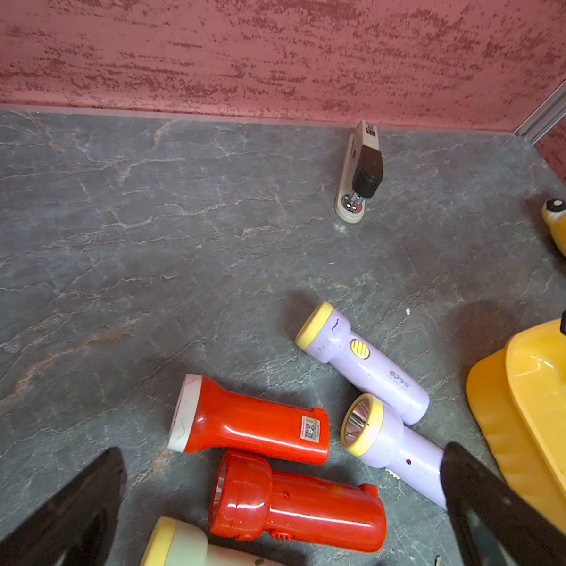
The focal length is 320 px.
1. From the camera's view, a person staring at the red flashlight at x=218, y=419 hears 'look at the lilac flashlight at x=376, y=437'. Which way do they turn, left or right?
right
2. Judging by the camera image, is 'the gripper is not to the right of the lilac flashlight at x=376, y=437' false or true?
true
